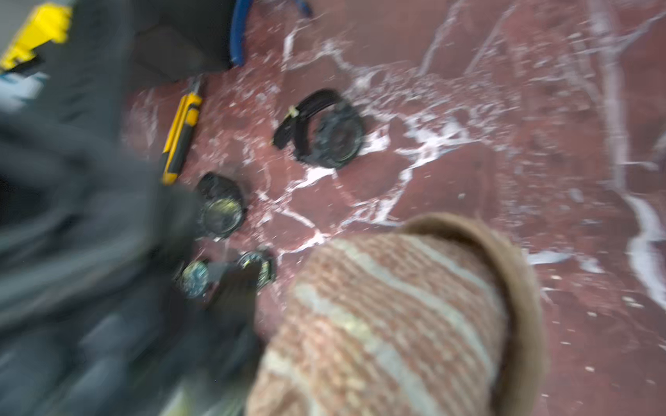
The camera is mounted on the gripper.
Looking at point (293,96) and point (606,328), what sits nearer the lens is point (606,328).
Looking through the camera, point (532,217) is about 19.8 centimetres away.
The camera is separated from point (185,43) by 31.2 centimetres.
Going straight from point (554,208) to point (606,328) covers 7.9 centimetres.
